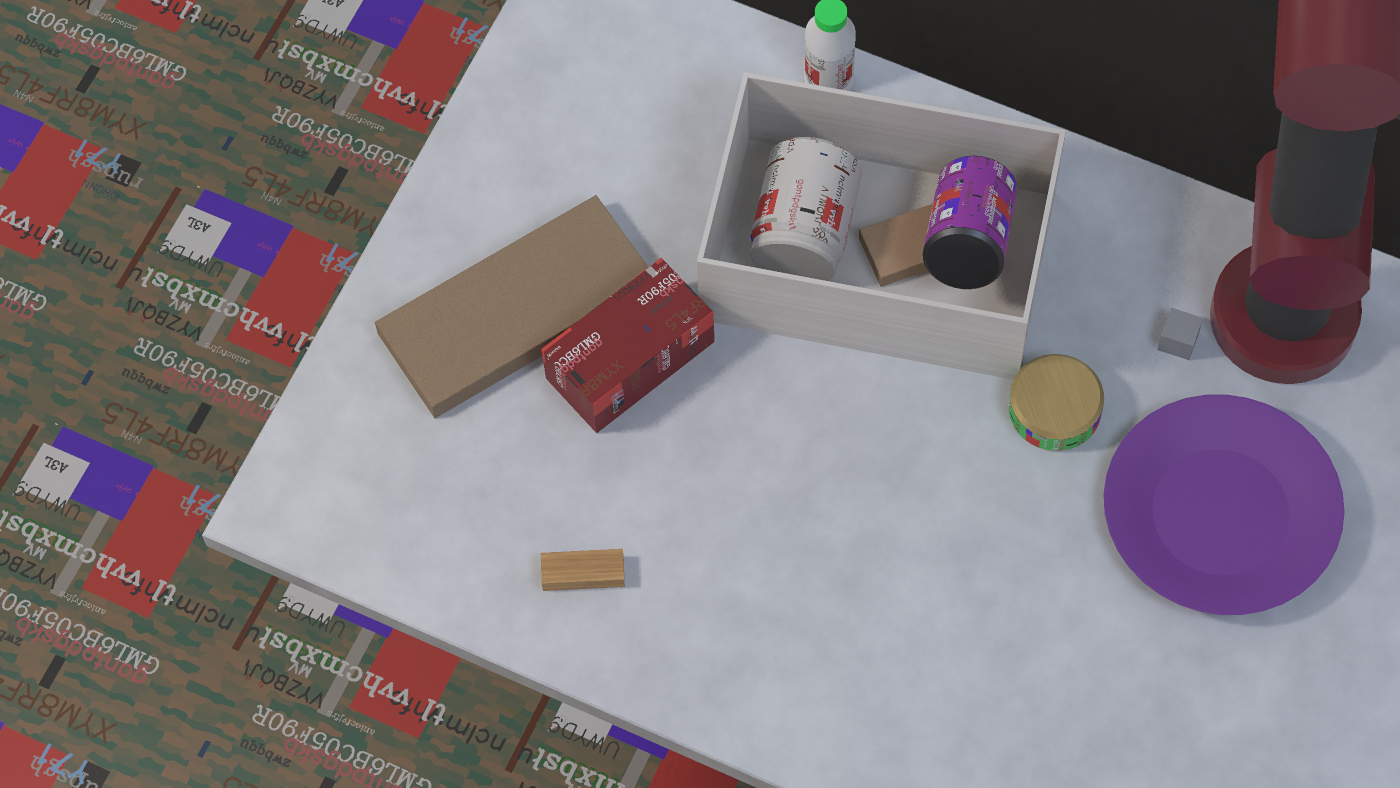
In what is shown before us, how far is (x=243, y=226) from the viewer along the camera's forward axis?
401.8 centimetres

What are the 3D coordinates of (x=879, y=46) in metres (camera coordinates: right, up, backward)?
(0.210, 0.406, -3.784)

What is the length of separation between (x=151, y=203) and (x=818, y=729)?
1525 millimetres

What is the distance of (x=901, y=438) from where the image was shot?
2957 millimetres

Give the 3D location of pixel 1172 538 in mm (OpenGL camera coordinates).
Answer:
(424, -130, -2905)

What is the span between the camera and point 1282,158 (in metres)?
2.695

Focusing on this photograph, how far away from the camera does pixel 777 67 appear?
3.123m

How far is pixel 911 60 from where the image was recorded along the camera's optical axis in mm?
3779

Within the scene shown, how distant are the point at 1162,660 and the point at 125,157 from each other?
5.684 ft

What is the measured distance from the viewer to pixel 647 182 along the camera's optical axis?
3074 mm

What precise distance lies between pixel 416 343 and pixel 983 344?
51.9cm

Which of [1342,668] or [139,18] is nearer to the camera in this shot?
[1342,668]

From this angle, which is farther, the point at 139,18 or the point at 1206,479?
the point at 139,18

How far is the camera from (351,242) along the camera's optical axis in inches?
157.71

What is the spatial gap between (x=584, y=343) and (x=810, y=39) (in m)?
0.367

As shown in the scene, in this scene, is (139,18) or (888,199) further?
(139,18)

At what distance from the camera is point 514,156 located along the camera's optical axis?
10.133ft
